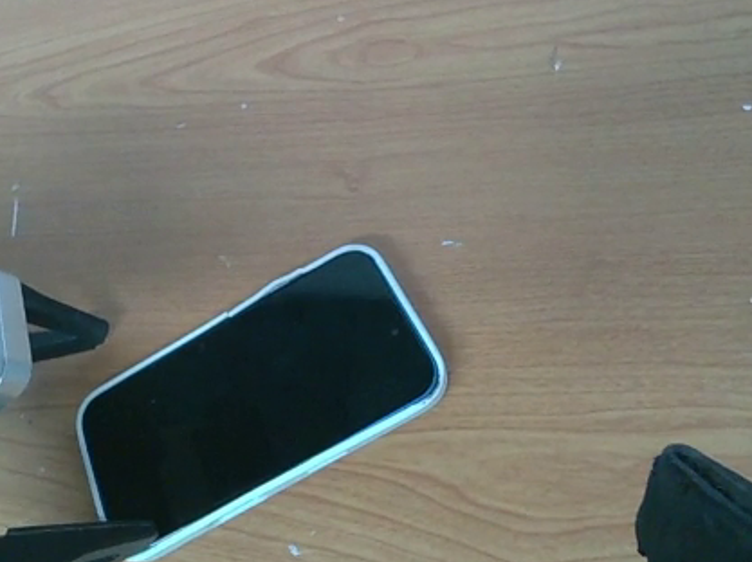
### Tell me the along-axis distance from the gripper's tips to the white phone case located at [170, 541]. Answer in m.
0.113

### Where do I need to move, side to side and up and down, to be pointing at the white phone case, in m?
left by 0.051, then down by 0.162

